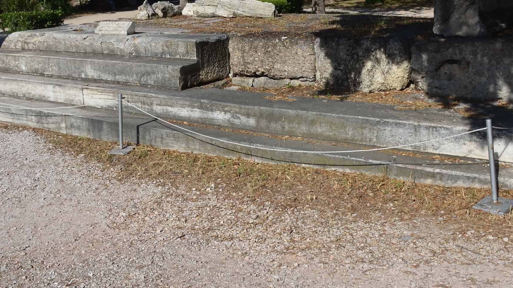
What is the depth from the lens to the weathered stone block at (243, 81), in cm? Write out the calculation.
Edge pixels: (231, 80), (253, 82)
Real span parallel to the image plane ≈ 29.4 cm
Span in the image = √((253 - 231)² + (82 - 80)²) = 22 px
Focal length ≈ 540 px
Distance = focal length × real span / span in the image = 540 × 29.4 / 22 = 721.6 cm
